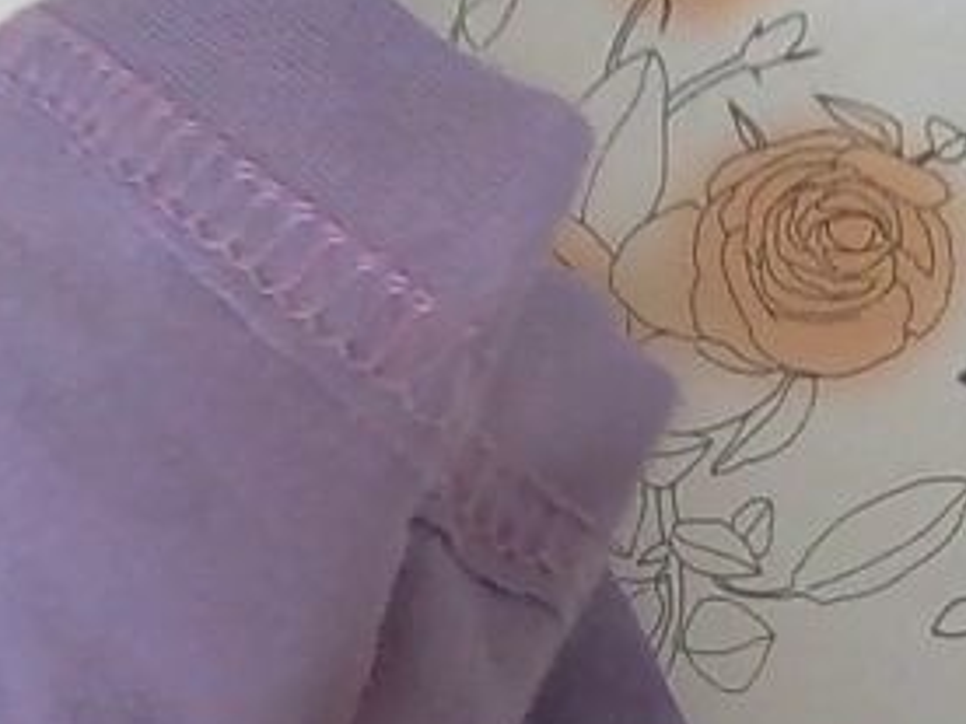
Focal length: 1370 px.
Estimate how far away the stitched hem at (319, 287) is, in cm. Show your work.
Real size: about 7.0 cm
Edge pixels: (35, 12), (592, 553)
Size in pixels = sqrt((592 - 35)^2 + (553 - 12)^2) = 776 px
Distance from the camera = focal length * real size / size in pixels = 1370 * 7.0 / 776 = 12.4 cm
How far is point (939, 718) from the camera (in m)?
0.137
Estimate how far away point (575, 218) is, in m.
0.145
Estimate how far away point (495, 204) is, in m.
0.120
